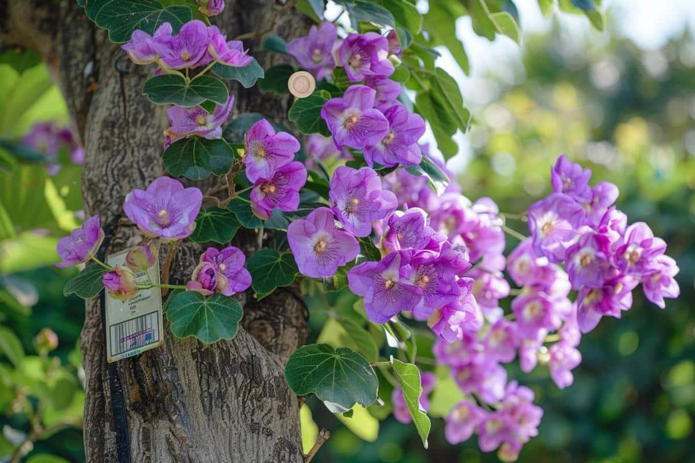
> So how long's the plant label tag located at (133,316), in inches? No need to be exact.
4
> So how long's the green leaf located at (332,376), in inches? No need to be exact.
3
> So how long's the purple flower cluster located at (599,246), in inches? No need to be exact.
6
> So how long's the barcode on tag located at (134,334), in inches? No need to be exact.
2
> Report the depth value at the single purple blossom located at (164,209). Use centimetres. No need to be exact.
92
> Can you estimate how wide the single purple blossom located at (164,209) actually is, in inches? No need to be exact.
2
